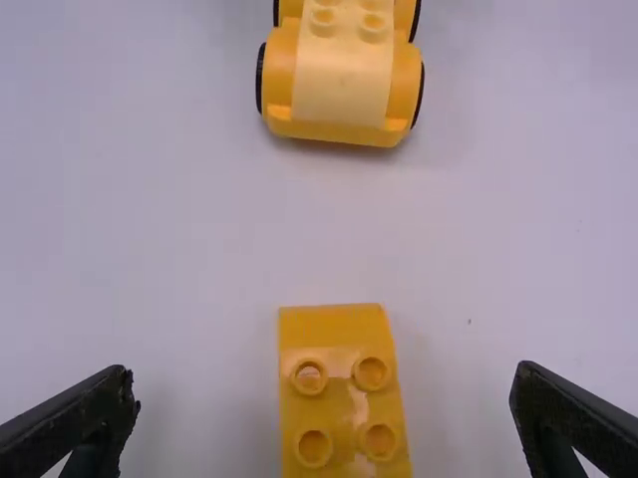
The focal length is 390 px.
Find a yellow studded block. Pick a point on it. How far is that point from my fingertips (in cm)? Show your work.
Where the fingertips would meet: at (323, 386), depth ≈ 9.5 cm
Yellow studded block: at (340, 392), depth ≈ 9.9 cm
Forward = object depth - fingertip depth = 9.9 - 9.5 = 0.4 cm
Right of the fingertips ≈ 0.4 cm
Down from the fingertips ≈ 0.3 cm
Total distance = sqrt(forward^2 + right^2 + down^2) = sqrt(0.4^2 + 0.4^2 + 0.3^2) = 0.6 cm
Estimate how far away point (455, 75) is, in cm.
18.1
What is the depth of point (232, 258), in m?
0.14
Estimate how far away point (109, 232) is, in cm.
13.9
